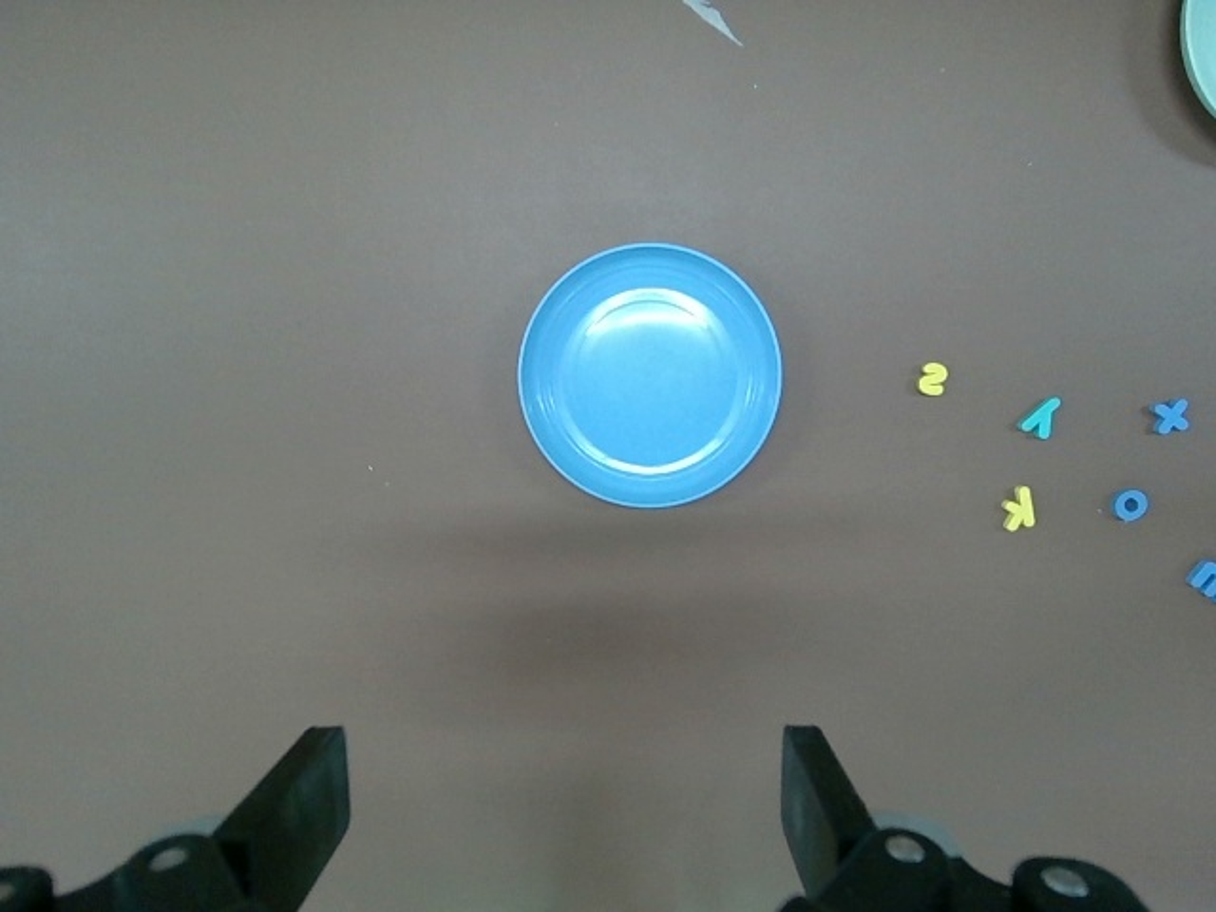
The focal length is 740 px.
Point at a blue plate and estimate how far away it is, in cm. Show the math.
Pixel: (648, 356)
Edges: (649, 244), (649, 506)
Apparent size = 506 - 244 = 262 px
Real size ≈ 19.7 cm
Distance from the camera = focal length * real size / apparent size = 740 * 19.7 / 262 = 55.6 cm
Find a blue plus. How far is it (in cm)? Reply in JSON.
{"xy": [1171, 413], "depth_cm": 56.5}
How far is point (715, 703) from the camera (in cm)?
61.3
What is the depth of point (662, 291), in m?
0.56
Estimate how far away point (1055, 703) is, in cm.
60.7
